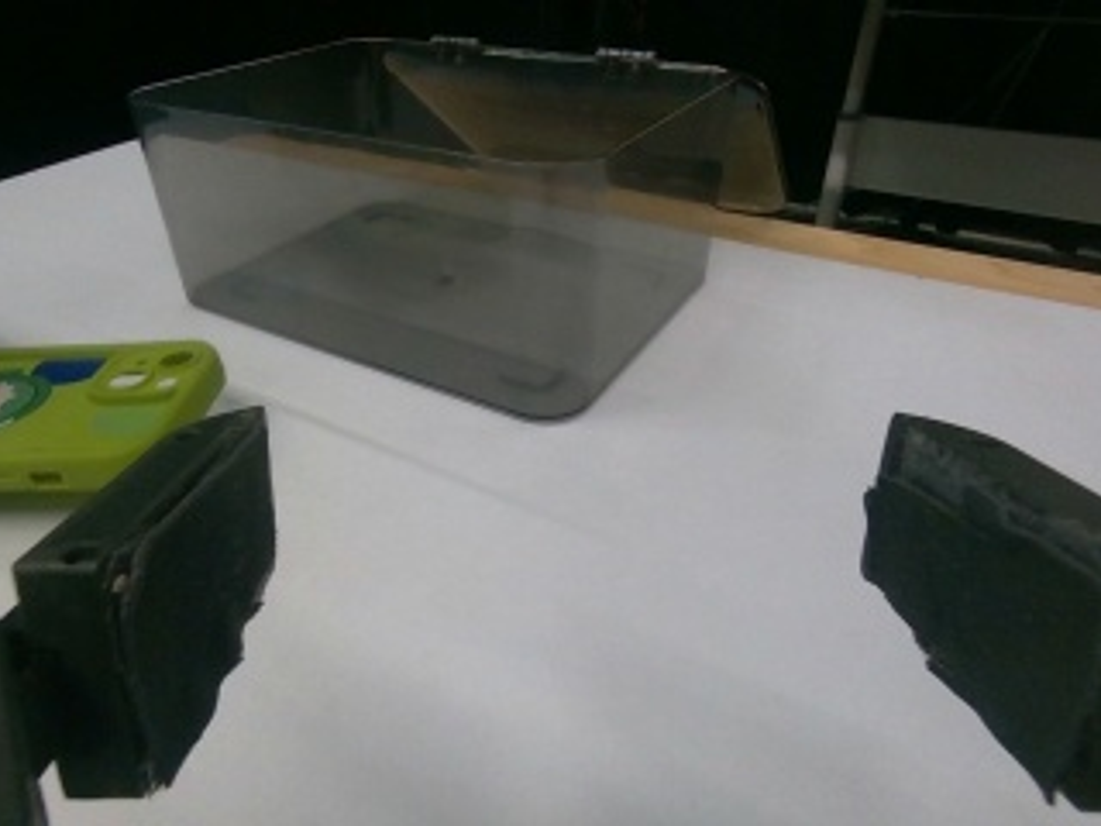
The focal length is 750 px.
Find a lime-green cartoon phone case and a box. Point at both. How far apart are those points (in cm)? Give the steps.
Lime-green cartoon phone case: pixel (36, 418), depth ≈ 25.2 cm
Box: pixel (397, 180), depth ≈ 25.9 cm
Gap across the image ≈ 14.7 cm
Depth gap = 25.9 - 25.2 = 0.7 cm
Total distance = sqrt(gap across the image^2 + depth gap^2) = sqrt(14.7^2 + 0.7^2) = 14.7 cm
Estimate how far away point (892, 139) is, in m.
1.496
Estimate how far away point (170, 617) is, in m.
0.069
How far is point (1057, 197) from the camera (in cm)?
144.7
